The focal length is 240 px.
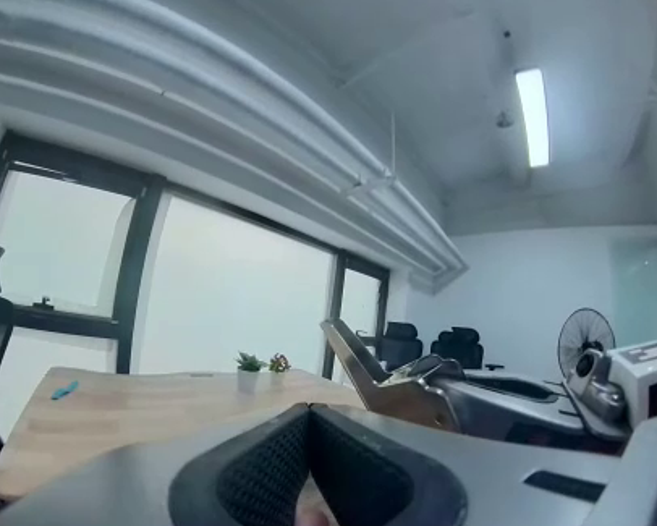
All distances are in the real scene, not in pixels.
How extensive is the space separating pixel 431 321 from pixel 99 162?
3890 millimetres

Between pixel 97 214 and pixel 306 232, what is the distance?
4.763 feet

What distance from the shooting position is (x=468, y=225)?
11.089 feet

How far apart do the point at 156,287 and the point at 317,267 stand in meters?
1.348

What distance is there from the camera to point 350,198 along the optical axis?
1764mm

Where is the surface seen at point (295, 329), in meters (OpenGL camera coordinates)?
(-0.273, -0.555, -1.970)

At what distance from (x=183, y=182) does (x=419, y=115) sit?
2.370m

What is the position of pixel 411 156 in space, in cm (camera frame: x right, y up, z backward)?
(104.8, 133.8, -292.8)

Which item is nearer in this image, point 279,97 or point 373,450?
point 373,450

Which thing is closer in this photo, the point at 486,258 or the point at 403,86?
the point at 403,86

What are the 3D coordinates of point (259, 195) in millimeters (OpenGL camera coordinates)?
(-408, 417, -1420)

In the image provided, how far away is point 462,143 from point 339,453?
3373 millimetres

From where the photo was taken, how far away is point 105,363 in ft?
3.042

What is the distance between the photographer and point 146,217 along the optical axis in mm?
1127

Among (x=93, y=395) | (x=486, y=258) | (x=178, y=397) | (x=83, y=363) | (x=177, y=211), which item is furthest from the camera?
(x=486, y=258)

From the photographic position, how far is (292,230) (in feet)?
6.368

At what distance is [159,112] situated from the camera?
976 millimetres

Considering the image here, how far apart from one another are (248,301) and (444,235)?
1.921 metres

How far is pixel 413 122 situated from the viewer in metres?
2.467

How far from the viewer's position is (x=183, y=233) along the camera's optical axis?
1361 millimetres

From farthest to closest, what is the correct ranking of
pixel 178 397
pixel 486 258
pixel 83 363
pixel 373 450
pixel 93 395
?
pixel 486 258 > pixel 83 363 > pixel 178 397 > pixel 93 395 > pixel 373 450

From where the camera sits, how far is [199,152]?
1.146 metres

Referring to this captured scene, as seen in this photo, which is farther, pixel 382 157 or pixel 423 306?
pixel 423 306
